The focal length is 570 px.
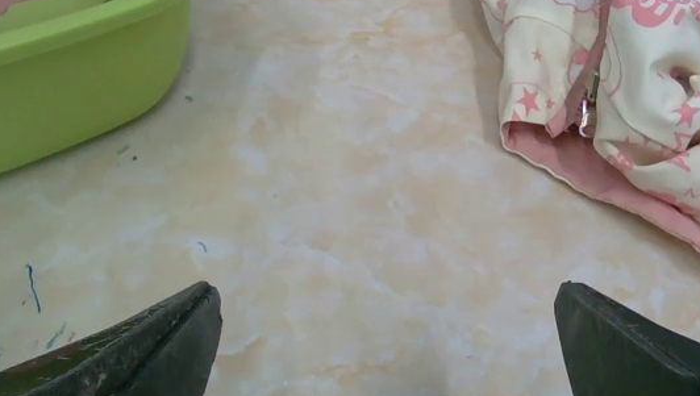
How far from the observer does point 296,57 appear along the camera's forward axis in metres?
0.352

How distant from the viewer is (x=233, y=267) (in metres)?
0.251

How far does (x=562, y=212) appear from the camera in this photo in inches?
11.25

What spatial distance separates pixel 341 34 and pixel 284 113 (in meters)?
0.085

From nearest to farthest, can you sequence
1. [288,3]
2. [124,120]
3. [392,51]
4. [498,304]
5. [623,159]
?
[498,304], [623,159], [124,120], [392,51], [288,3]

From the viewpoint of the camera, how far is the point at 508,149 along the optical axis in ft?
1.009

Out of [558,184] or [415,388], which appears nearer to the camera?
[415,388]

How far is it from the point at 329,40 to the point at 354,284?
18.2 centimetres

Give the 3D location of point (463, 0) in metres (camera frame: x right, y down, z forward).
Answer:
(0.084, -0.144, 0.413)

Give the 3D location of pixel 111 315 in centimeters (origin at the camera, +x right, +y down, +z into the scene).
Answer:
(-9.4, 4.6, 23.3)

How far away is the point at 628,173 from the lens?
26.9 centimetres

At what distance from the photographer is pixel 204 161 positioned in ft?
0.955

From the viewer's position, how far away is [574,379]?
130mm

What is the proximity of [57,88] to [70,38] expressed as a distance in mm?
30

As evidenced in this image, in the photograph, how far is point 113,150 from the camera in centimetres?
29.0

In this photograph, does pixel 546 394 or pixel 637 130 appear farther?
pixel 637 130

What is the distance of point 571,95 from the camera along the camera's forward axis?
30.3cm

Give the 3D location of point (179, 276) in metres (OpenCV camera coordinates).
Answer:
(-0.071, 0.033, 0.246)

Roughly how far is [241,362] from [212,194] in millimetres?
88

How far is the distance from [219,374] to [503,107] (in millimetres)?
196

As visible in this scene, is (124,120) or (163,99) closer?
(124,120)

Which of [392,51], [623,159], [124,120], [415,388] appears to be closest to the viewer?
[415,388]

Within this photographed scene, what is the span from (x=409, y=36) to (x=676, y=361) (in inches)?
12.63
